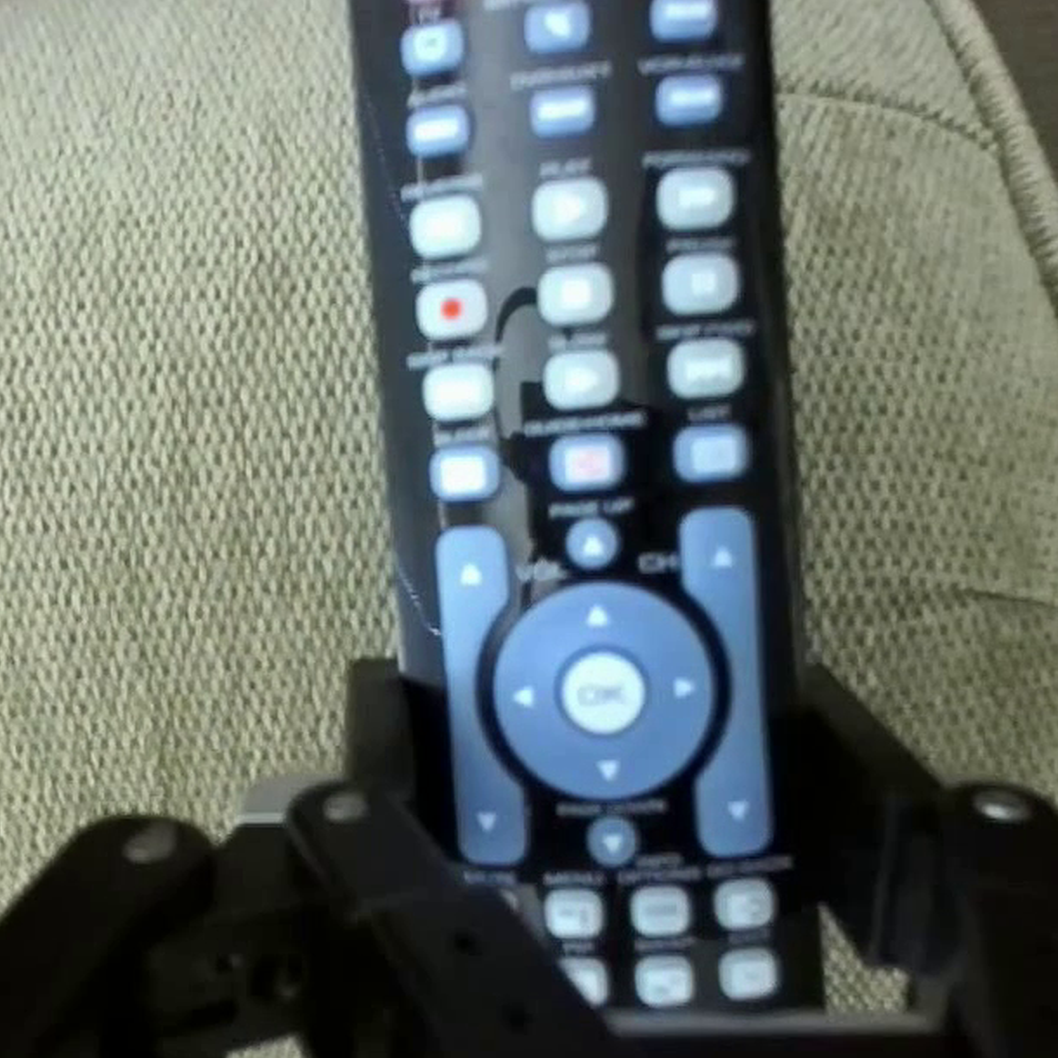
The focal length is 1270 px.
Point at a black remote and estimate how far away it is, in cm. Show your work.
Position in the image: (561, 56)
Edges: (389, 485), (790, 462)
Size in the image = √((790 - 389)² + (485 - 462)²) = 402 px
Actual size ≈ 4.8 cm
Distance = focal length × actual size / size in the image = 1270 × 4.8 / 402 = 15.2 cm
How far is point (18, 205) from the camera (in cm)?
26.4
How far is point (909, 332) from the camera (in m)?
0.237
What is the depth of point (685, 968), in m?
0.156
